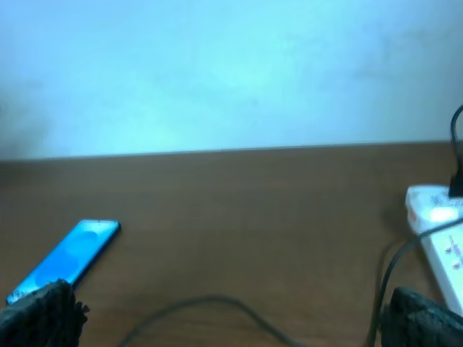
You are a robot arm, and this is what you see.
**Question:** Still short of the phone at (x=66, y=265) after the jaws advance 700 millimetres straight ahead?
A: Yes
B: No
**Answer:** B: No

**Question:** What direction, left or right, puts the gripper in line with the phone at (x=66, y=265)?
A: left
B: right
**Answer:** A: left

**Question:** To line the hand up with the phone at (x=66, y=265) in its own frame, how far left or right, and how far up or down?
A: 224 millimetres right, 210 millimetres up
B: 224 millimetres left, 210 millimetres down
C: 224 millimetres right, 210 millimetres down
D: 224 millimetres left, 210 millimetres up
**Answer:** B: 224 millimetres left, 210 millimetres down

